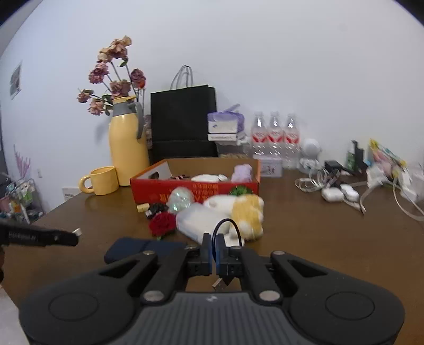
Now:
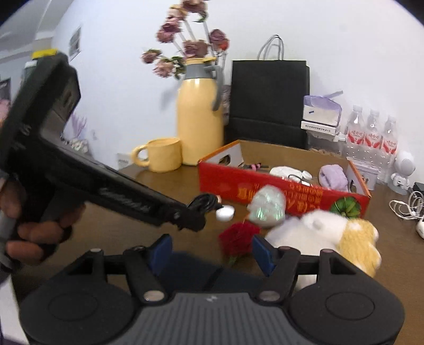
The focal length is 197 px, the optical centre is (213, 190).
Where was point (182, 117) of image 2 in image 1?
[114, 148]
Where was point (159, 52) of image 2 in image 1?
[91, 92]
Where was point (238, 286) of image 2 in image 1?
[161, 247]
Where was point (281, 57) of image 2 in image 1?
[190, 84]
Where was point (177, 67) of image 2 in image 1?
[106, 104]
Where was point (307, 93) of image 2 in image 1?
[213, 111]
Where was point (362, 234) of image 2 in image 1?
[246, 203]
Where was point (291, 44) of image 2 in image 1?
[199, 70]
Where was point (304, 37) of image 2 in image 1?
[209, 62]
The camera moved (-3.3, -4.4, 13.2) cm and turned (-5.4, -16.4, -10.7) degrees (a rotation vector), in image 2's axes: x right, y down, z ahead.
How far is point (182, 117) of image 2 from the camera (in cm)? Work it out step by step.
In image 1: (114, 148)
Lens distortion: too large to triangulate
Estimated depth ≈ 51.3 cm
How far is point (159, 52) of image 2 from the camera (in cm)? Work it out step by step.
In image 1: (91, 92)
Lens distortion: too large to triangulate
Estimated depth ≈ 60.1 cm
